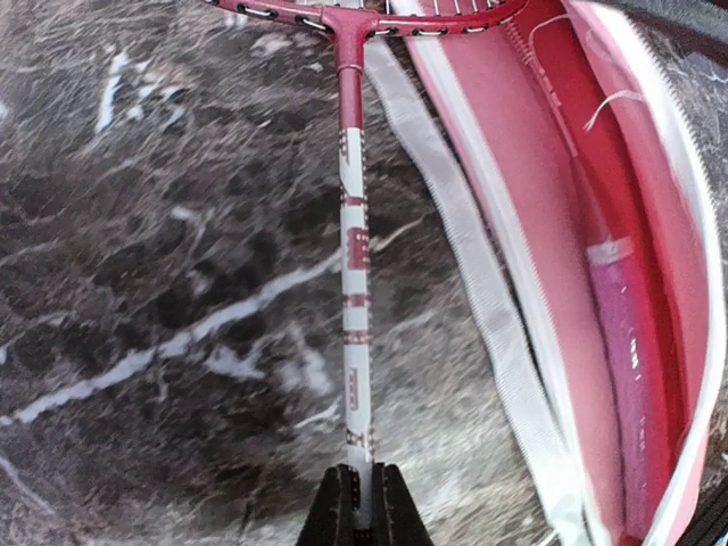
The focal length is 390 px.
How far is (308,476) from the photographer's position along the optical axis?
12.7 cm

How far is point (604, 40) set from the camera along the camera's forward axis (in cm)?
7.4

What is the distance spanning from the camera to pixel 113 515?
10.7 centimetres

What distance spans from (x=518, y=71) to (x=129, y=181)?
6.77 inches

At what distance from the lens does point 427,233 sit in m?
0.149

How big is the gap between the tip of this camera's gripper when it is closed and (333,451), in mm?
40

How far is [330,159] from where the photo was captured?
14.4 cm

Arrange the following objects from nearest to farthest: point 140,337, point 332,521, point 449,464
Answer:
1. point 332,521
2. point 140,337
3. point 449,464

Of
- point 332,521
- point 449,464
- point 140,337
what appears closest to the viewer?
point 332,521

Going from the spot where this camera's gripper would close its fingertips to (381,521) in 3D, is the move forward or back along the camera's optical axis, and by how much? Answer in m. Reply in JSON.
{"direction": "back", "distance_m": 0.025}

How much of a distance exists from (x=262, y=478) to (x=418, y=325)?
80 millimetres

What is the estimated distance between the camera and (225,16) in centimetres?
14.1

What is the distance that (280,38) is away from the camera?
0.146 m

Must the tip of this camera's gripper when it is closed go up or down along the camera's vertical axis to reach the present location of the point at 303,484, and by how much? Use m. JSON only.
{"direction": "down", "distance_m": 0.021}

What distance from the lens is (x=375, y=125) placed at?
151mm

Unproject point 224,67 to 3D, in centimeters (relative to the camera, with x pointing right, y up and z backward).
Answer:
(-5.3, 8.5, -13.8)

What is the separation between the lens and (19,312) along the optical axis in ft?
0.354

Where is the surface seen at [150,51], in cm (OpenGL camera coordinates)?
(-8.6, 9.4, -13.1)

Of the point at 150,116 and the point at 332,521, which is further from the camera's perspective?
the point at 150,116

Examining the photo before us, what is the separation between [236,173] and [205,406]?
0.273 feet

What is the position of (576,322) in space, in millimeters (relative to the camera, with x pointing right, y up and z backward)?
(99, -21, -155)

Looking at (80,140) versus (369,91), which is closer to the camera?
(80,140)

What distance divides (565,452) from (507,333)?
0.070 m

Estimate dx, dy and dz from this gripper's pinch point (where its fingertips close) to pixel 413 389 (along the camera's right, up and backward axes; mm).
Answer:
(20, 11, -48)

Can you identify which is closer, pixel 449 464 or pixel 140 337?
pixel 140 337

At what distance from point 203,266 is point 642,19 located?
156mm

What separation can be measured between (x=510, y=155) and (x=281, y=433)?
0.474 ft
